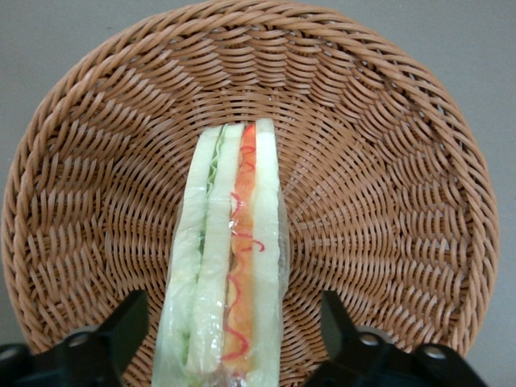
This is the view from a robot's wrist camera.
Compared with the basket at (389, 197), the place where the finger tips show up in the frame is lower.
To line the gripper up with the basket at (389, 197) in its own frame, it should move 10.4 cm right and 4.2 cm up.
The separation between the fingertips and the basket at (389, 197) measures 12.8 cm.
